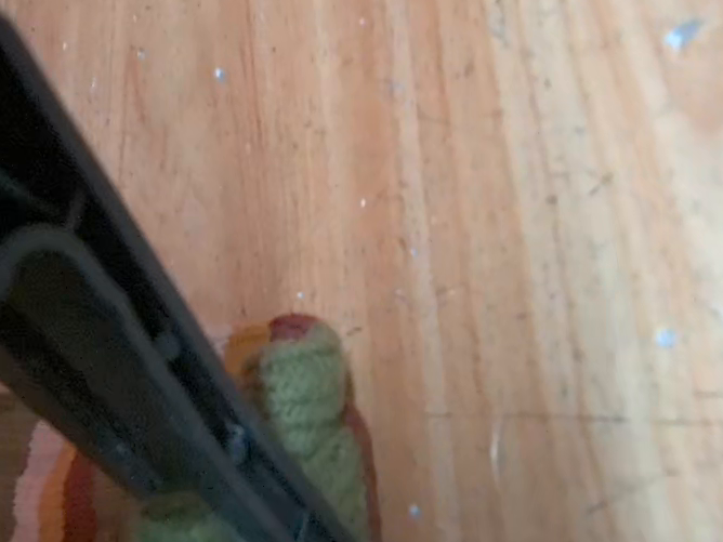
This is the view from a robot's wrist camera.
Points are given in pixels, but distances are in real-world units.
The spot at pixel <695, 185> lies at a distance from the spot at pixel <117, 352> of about 74 millimetres.
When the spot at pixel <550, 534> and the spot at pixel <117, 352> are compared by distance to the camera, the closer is the spot at pixel <117, 352>.
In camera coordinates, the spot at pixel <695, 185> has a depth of 98 millimetres.
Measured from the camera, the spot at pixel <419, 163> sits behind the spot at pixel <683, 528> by 35 millimetres.
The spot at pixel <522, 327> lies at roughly 104 millimetres from the camera.
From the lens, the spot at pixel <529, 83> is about 115 millimetres away.
